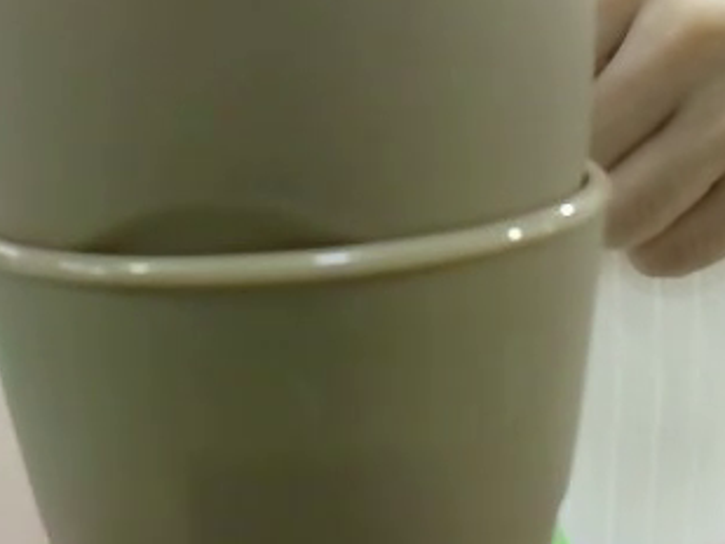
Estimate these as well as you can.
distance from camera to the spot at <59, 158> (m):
0.07
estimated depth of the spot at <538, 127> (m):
0.07
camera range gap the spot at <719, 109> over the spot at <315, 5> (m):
0.11
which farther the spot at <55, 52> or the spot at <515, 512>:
spot at <515, 512>
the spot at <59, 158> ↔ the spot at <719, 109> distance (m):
0.15
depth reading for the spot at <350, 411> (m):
0.07
